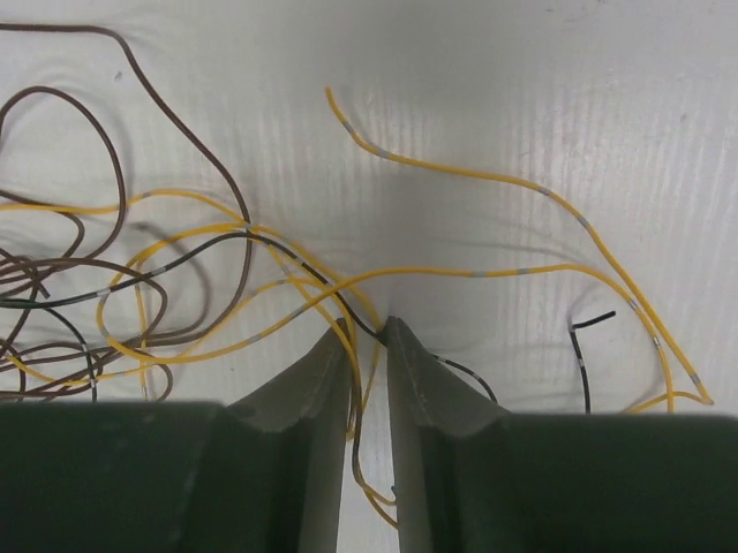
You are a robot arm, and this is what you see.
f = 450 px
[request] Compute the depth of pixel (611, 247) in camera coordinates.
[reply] 0.132 m.
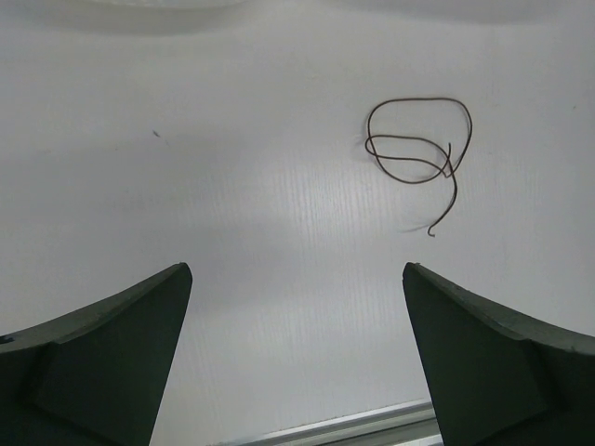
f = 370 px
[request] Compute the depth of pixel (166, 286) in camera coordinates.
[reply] 0.123 m.
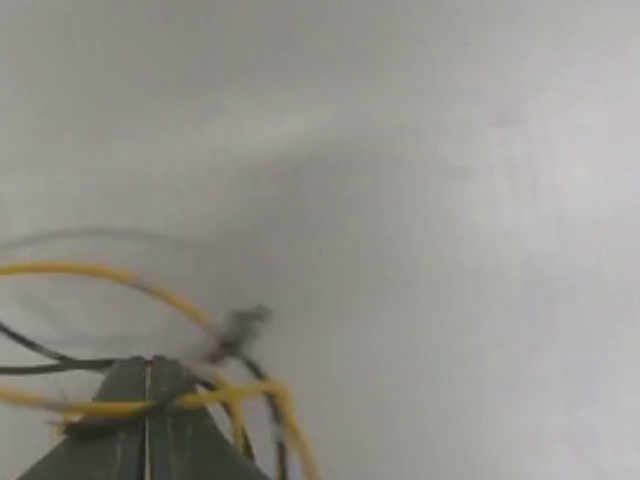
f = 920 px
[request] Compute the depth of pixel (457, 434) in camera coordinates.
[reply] 0.165 m.
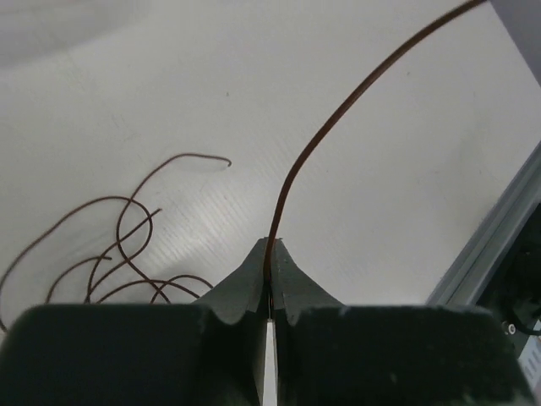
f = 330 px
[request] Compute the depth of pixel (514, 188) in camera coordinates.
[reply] 0.405 m.
